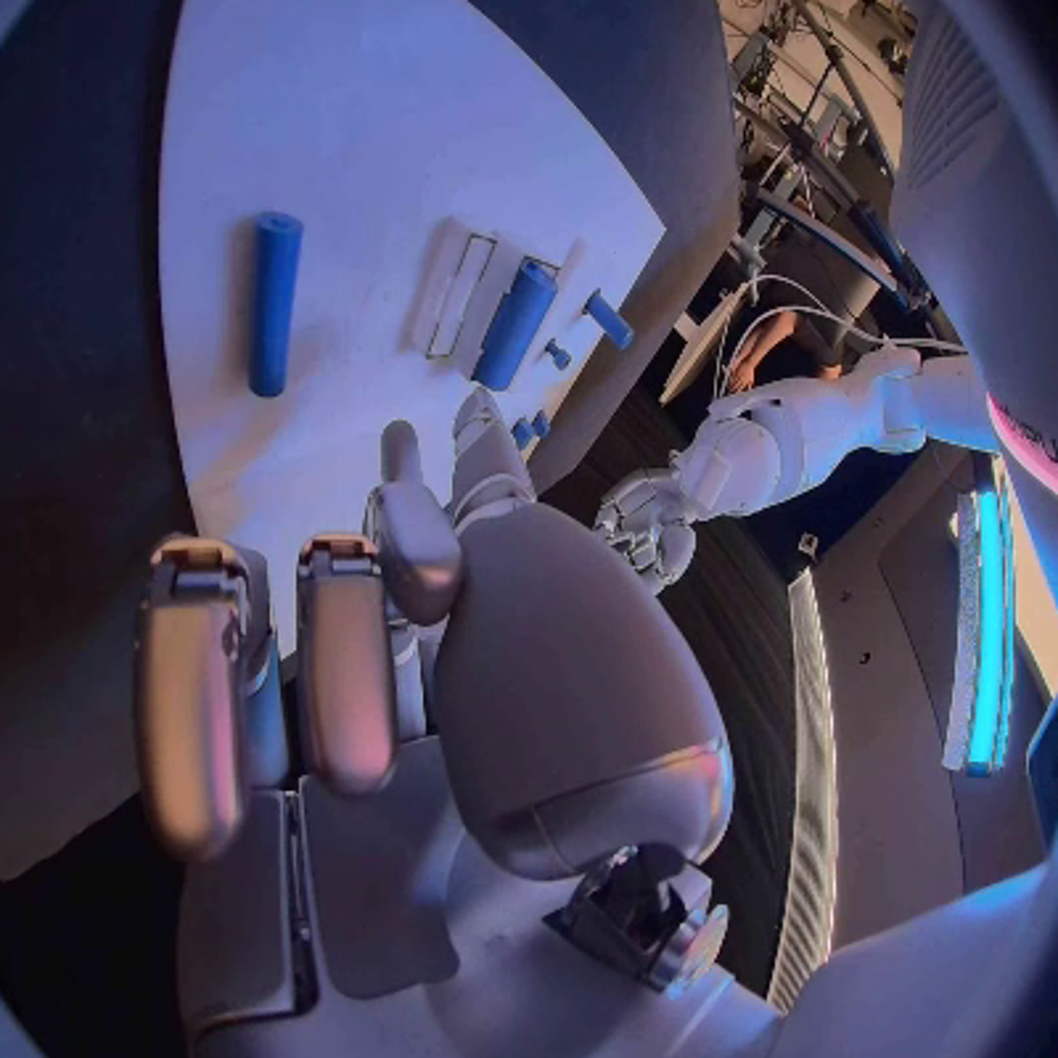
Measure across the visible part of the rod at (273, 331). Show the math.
Actual span ~ 5.0 cm
Endpoints: (270, 396), (279, 213)
Apparent span = sqrt((279 - 270)**2 + (396 - 213)**2) = 183 px
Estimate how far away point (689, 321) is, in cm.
138.1
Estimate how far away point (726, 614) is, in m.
1.684
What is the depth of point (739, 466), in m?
0.324
